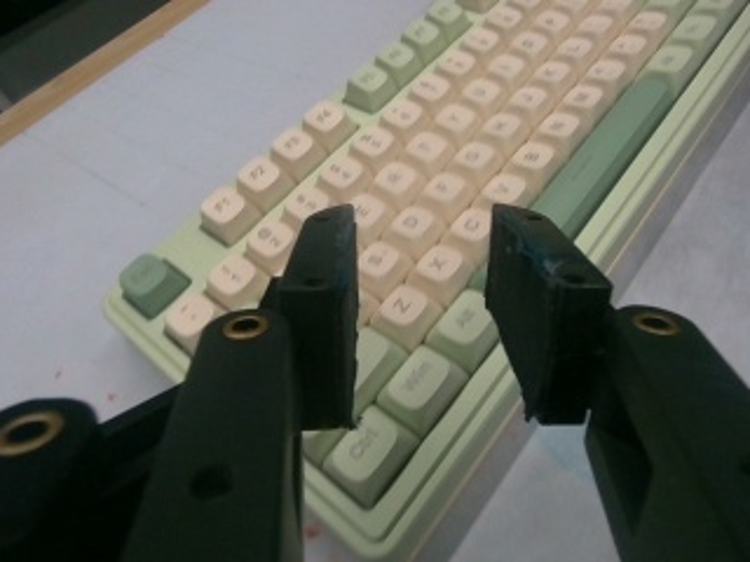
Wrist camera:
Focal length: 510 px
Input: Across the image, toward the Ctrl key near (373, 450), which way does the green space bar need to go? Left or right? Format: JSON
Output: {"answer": "left"}
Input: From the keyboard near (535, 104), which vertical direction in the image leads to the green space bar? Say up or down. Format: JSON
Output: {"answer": "down"}
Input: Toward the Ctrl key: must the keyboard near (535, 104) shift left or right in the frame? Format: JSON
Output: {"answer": "left"}
